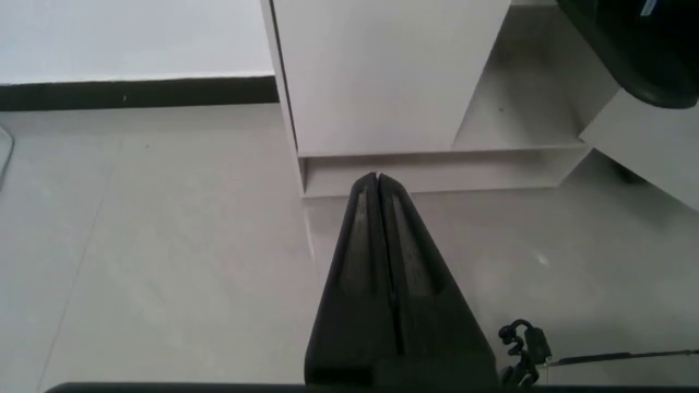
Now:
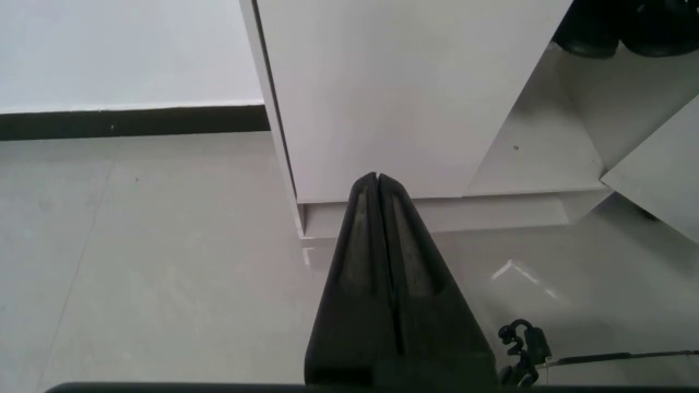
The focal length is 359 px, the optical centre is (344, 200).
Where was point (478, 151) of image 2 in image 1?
[463, 100]
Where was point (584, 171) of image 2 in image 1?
[563, 128]
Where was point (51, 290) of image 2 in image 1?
[71, 244]
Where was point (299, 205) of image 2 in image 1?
[300, 160]
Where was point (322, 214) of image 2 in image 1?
[323, 172]
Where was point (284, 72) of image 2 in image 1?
[289, 17]
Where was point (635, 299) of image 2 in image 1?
[613, 251]
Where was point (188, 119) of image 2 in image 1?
[195, 90]
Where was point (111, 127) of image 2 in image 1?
[123, 98]
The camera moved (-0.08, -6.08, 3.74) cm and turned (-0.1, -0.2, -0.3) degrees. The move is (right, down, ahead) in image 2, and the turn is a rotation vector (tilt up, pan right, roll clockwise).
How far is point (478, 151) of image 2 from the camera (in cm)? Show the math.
Match in image 1: (463, 100)
Lens distortion: small
With the camera's turn undone = (463, 100) rotated by (0.1, 0.2, 0.3) degrees = (465, 100)
Parallax in y = 100 - 151 = -51 px
Pixels from centre = 100 - 200 = -100 px
Depth = (focal length * move down - pixels from centre * move ahead) / parallax = (359 * (-6.08) - (-100) * 3.74) / (-51) = (-2182.72 - (-374)) / (-51) = -1808.72 / (-51) = 35.5 cm
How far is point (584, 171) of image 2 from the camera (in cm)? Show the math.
Match in image 1: (563, 128)
Lens distortion: small
With the camera's turn undone = (563, 128) rotated by (0.1, 0.2, 0.3) degrees = (565, 128)
Parallax in y = 128 - 171 = -43 px
Pixels from centre = 128 - 200 = -72 px
Depth = (focal length * move down - pixels from centre * move ahead) / parallax = (359 * (-6.08) - (-72) * 3.74) / (-43) = (-2182.72 - (-269.28)) / (-43) = -1913.44 / (-43) = 44.5 cm
